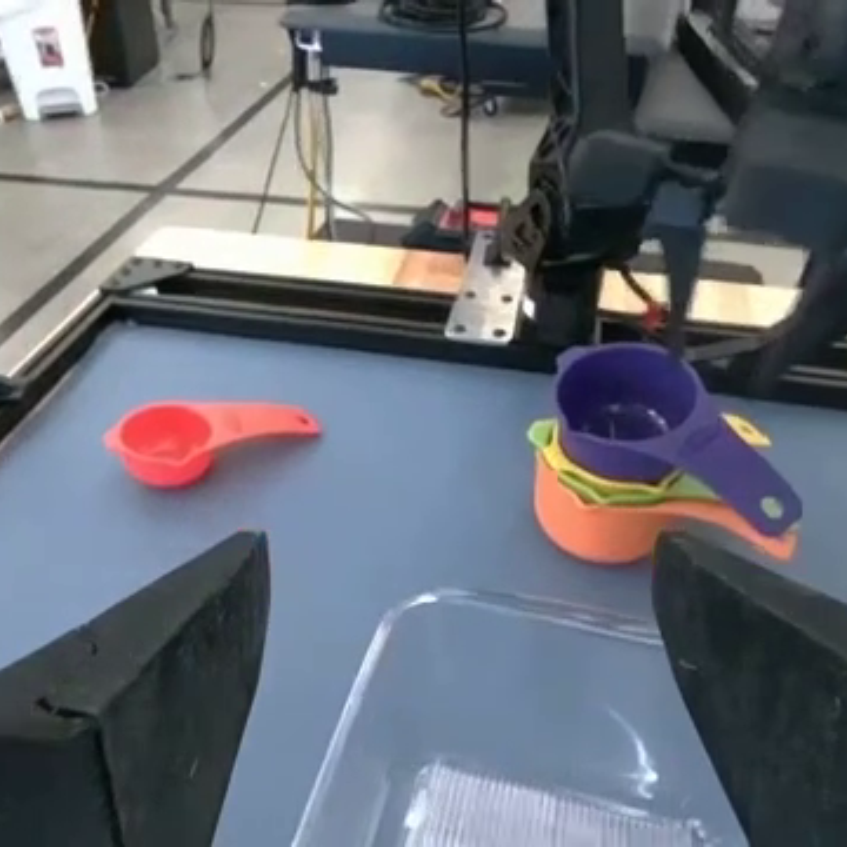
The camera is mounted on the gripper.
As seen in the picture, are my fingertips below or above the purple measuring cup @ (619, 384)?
Below

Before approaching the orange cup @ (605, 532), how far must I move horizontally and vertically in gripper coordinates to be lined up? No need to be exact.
Right by 4 inches / down by 5 inches

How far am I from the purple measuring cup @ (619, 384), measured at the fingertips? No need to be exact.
Approx. 13 inches

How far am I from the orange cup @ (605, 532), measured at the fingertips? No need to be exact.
Approx. 13 inches

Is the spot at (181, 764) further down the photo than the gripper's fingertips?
Yes

